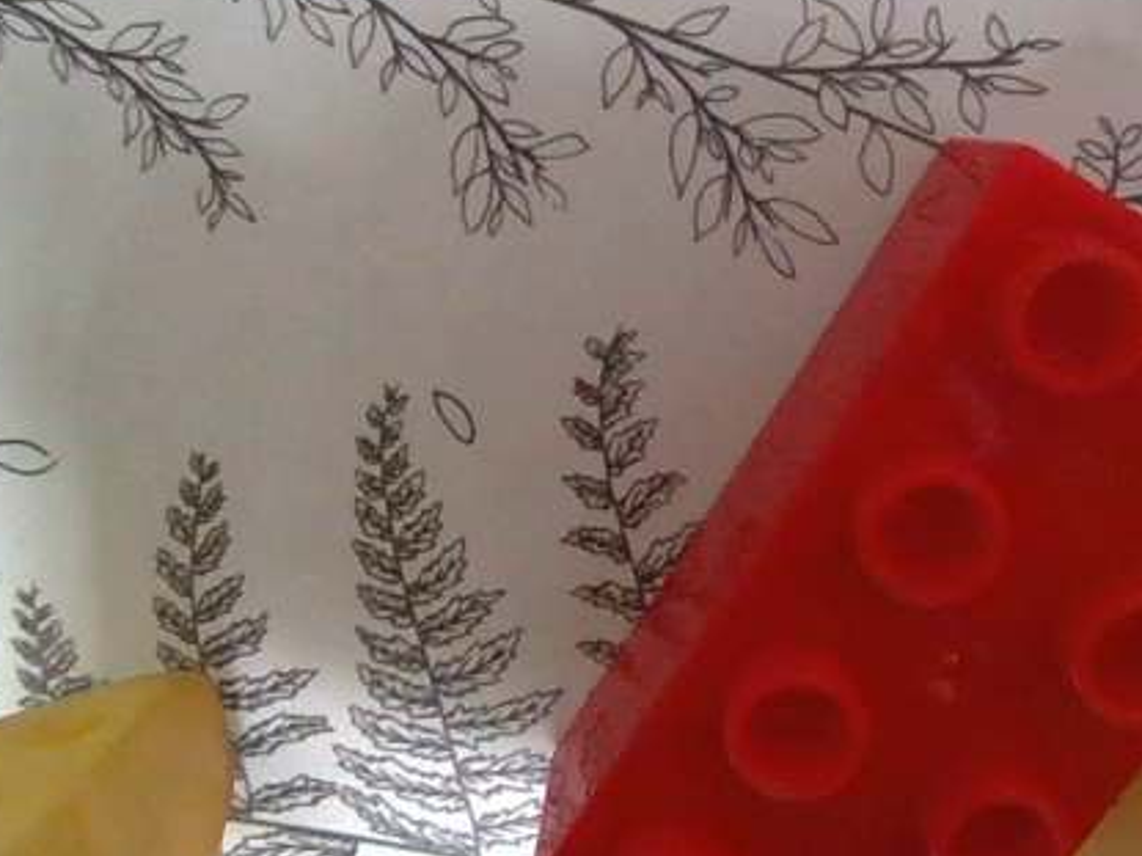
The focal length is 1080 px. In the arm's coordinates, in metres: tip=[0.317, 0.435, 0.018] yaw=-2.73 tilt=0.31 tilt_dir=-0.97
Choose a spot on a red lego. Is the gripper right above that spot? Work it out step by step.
Red lego: pixel (978, 571)
Going straight down, the gripper lands at: (640, 719)
Error right in the picture ≈ 0.024 m
Error up in the picture ≈ 0.021 m
Picture right, in the arm's axes = (cos(yaw), sin(yaw)) = (cos(-2.73), sin(-2.73)) = (-0.916, -0.400)
Picture up, in the arm's axes = (-sin(yaw), cos(yaw)) = (0.400, -0.916)
Move = error right × picture right + error up × picture up = 0.024 × (-0.916, -0.400) + 0.021 × (0.400, -0.916) = (-0.014, -0.029) m
New position = tip + move = (0.317, 0.435) + (-0.014, -0.029) = (0.303, 0.406) m
Length of the move = √((-0.014)² + (-0.029)²) = 0.032 m
Lined up (within 0.02 m)? 0.032 ≥ 0.02, so no
